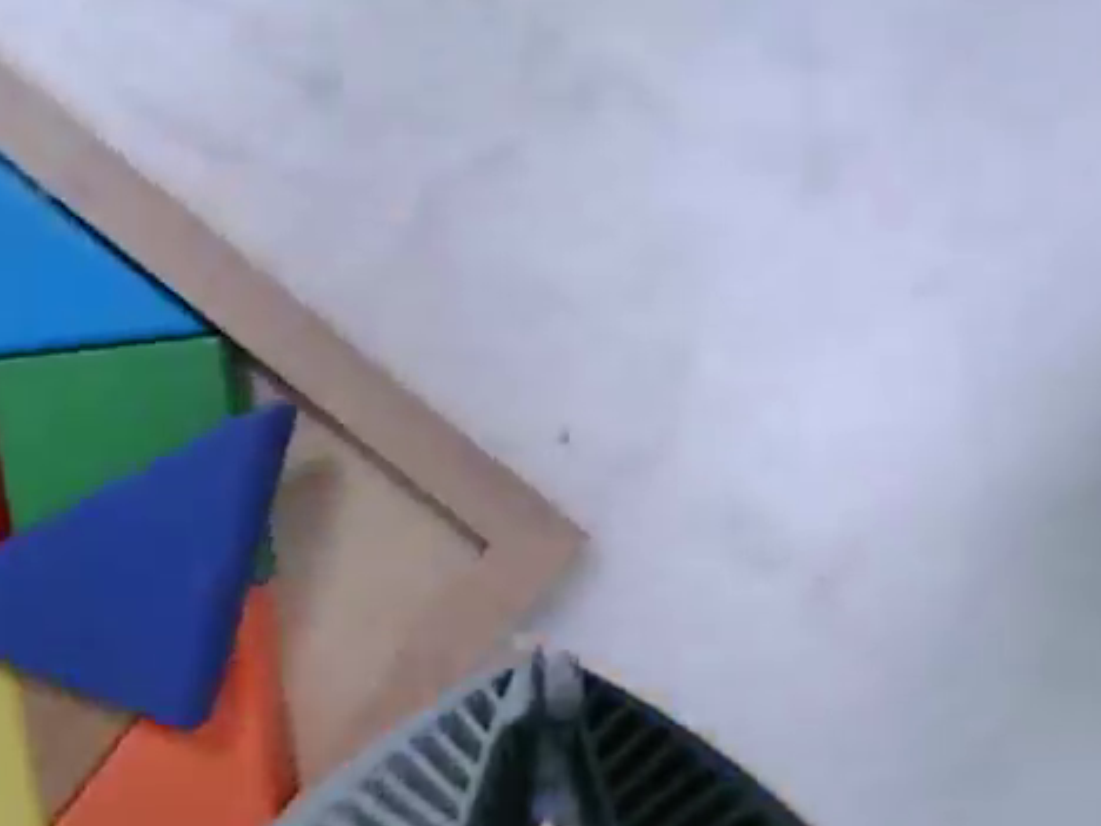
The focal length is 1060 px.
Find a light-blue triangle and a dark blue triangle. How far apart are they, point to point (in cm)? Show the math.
Light-blue triangle: at (38, 285), depth ≈ 14.5 cm
Dark blue triangle: at (114, 603), depth ≈ 14.2 cm
Difference across the image ≈ 4.4 cm
Depth difference = 14.5 − 14.2 = 0.3 cm
Total distance = √(difference across the image² + depth difference²) = √(4.4² + 0.3²) = 4.4 cm
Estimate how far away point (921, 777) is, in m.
0.156
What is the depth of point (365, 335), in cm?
15.2
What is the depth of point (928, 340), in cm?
14.7
